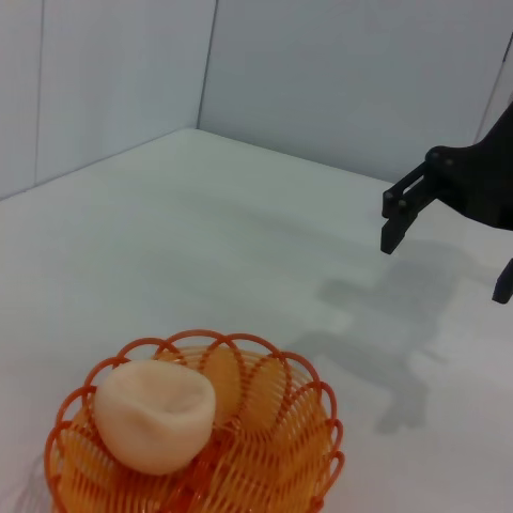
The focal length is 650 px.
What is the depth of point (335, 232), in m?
0.709
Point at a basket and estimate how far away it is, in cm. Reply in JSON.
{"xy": [296, 450], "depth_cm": 34.2}
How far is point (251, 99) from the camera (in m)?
0.977
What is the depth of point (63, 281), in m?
0.514
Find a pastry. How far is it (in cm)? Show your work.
Pixel: (155, 413)
Opposite edges: (94, 396), (210, 435)
Size in pixels = √((210 - 94)² + (435 - 396)²) = 122 px
True size ≈ 6.1 cm
Distance from the camera = focal length × true size / size in pixels = 650 × 6.1 / 122 = 32.5 cm
